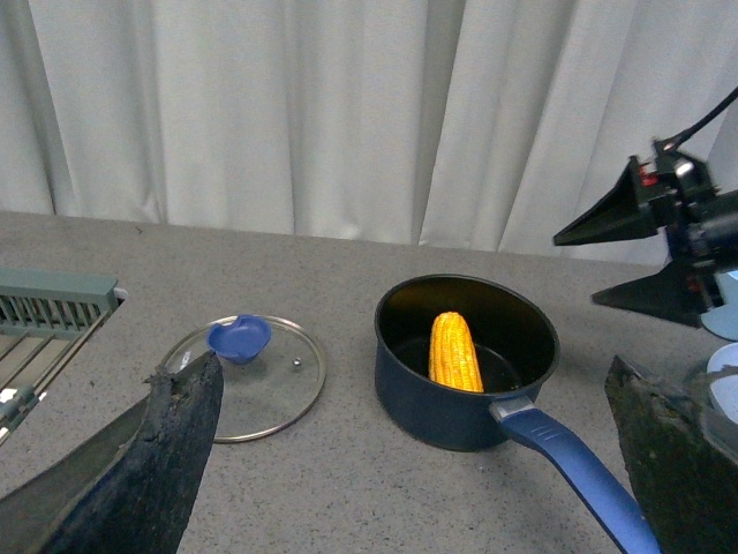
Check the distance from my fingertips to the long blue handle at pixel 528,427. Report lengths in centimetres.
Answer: 27.0 cm
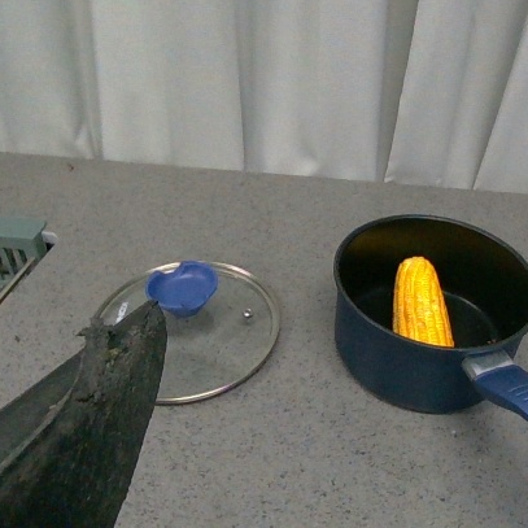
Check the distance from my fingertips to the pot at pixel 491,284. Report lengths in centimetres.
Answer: 41.0 cm
